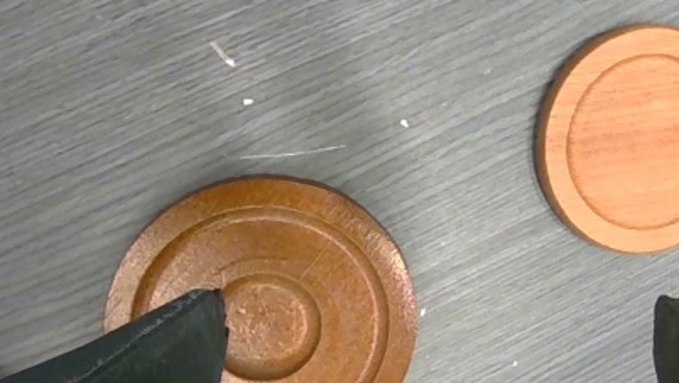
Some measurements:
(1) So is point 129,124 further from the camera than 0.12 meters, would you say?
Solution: Yes.
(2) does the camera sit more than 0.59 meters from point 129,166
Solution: No.
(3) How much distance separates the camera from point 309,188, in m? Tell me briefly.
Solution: Roughly 0.262 meters.
